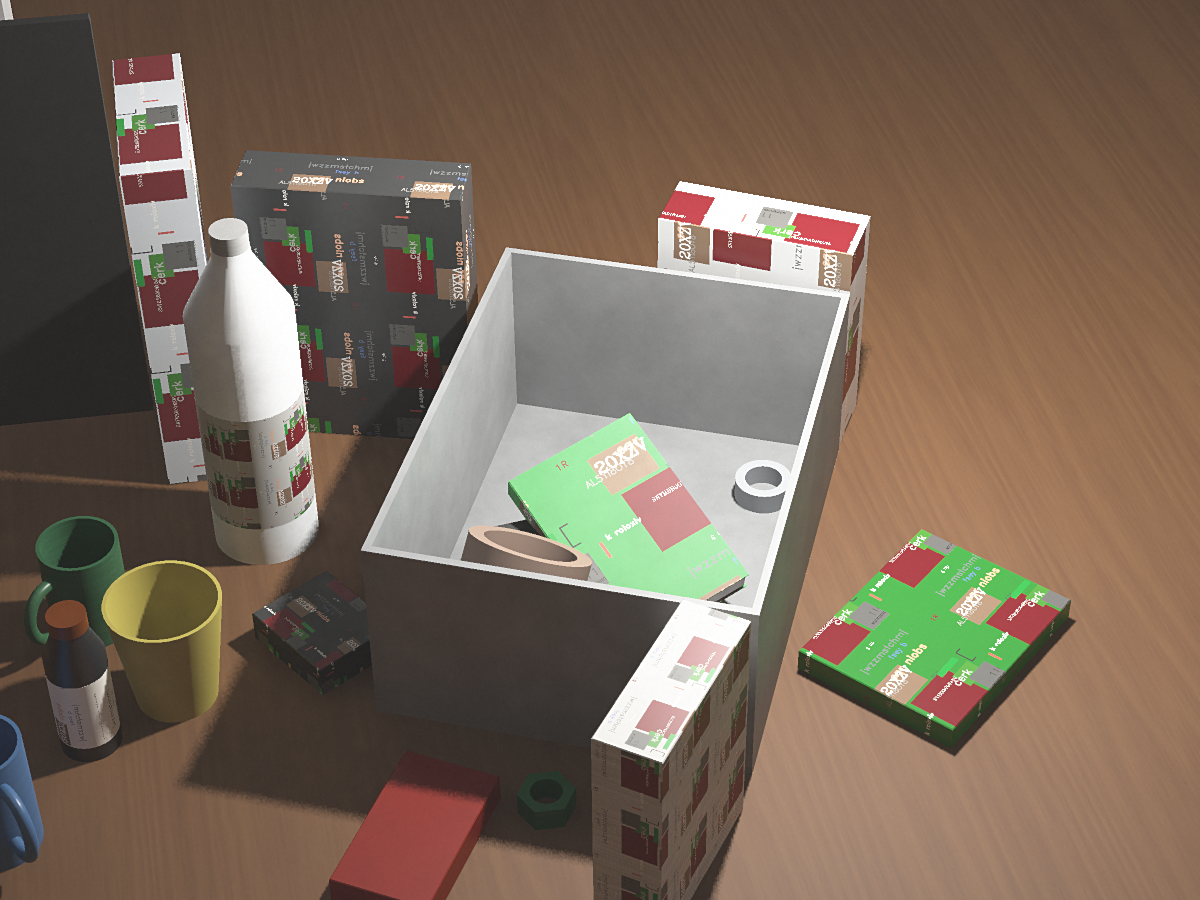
> Report the point-to-point distance between the surface at (x=692, y=579) and the book at pixel (x=628, y=516).
0.08 metres.
> Next: the surface at (x=920, y=178) or the box at pixel (x=934, y=637), which is closer to the camera?
The box at pixel (x=934, y=637).
> What is the depth value of the book at pixel (x=628, y=516)?
1.95 metres.
